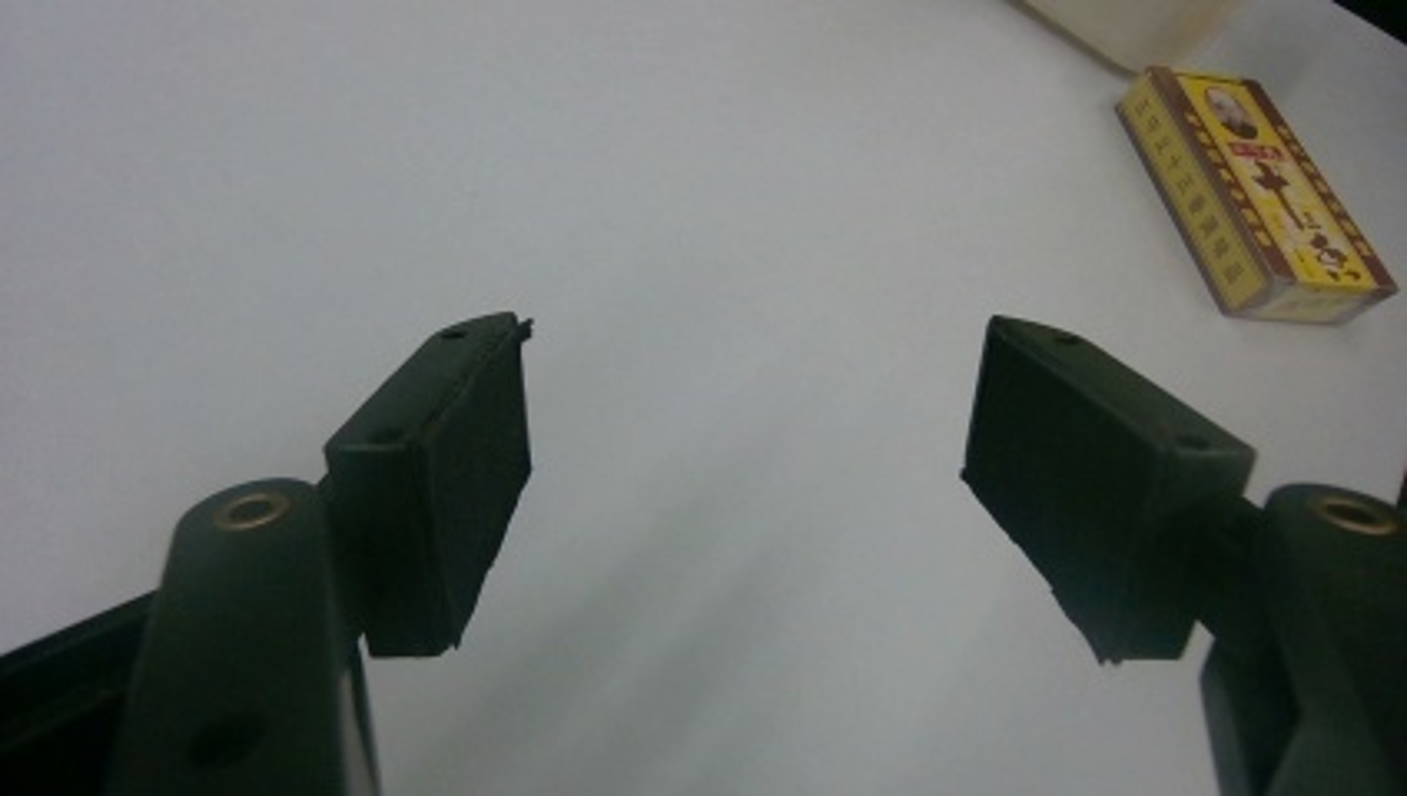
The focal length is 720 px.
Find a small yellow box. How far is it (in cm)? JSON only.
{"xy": [1282, 253], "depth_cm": 26.5}
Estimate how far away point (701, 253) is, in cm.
23.3
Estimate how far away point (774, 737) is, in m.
0.16
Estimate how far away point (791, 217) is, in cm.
25.1
